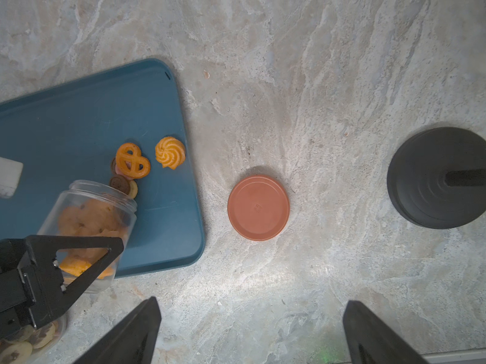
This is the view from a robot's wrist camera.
In the wrist camera view, aligning the jaws with the blue tray at (63, 104) takes a move of 0.282 meters to the left and 0.062 meters up.
Of the terracotta lid at (258, 207) and the jar at (94, 210), the one with less distance to the fingertips is the terracotta lid.
For the fingertips to be even with the blue tray at (63, 104), the arm must advance 0.263 meters.
